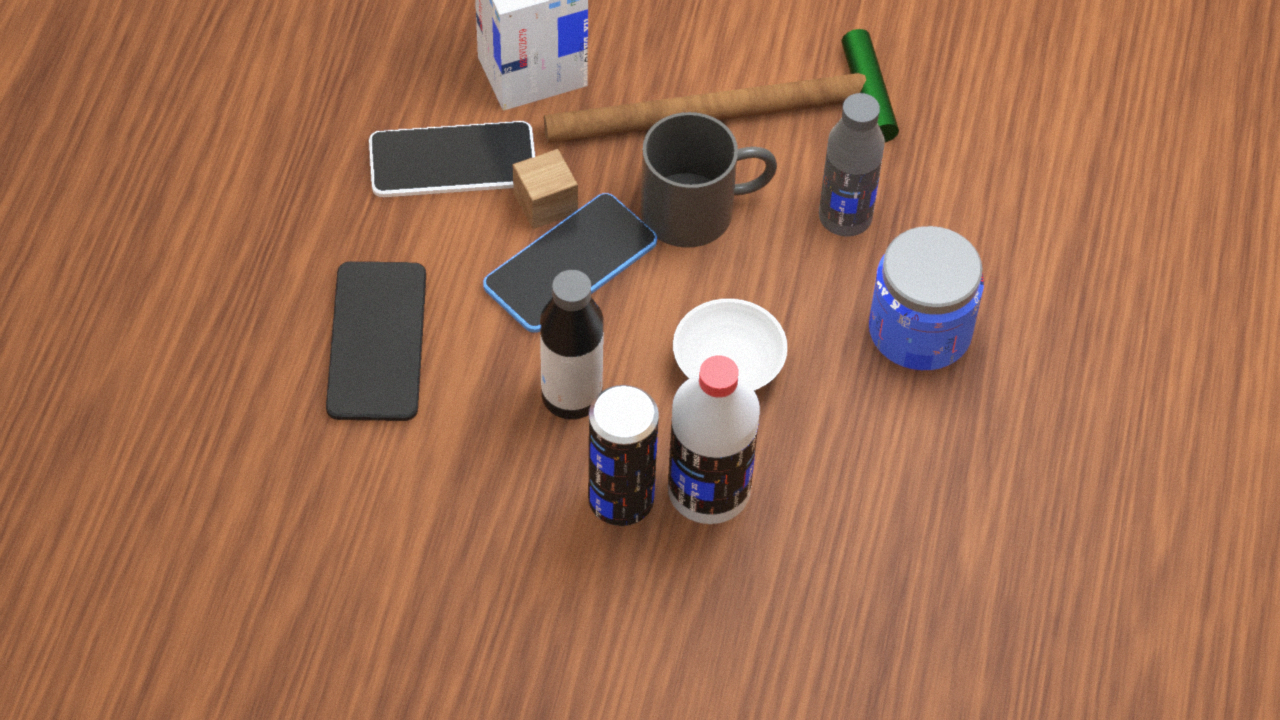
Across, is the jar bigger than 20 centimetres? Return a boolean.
false
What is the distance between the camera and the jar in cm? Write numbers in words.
two hundred twelve centimetres
